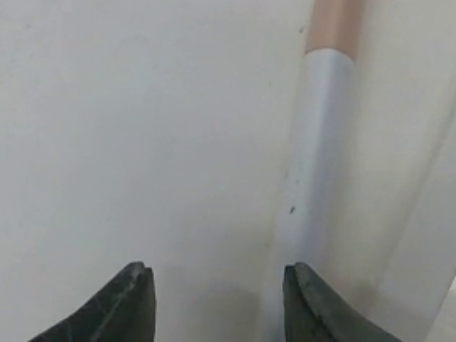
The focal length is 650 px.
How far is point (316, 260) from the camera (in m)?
0.164
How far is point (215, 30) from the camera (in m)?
0.175
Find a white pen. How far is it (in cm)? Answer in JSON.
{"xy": [321, 116], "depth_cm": 16.7}
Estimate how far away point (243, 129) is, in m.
0.171
